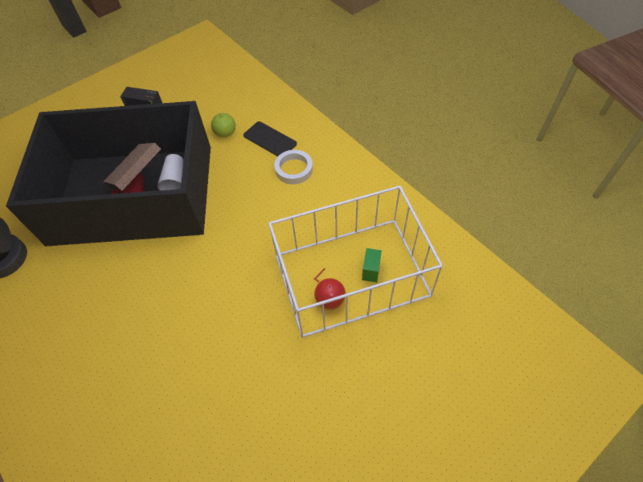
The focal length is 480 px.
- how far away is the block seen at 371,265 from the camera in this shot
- approximately 1094 mm
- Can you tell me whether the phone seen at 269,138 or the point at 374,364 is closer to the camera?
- the point at 374,364
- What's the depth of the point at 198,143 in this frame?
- approximately 1239 mm
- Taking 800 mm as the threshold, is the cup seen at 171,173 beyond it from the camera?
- yes
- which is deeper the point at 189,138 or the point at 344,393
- the point at 189,138
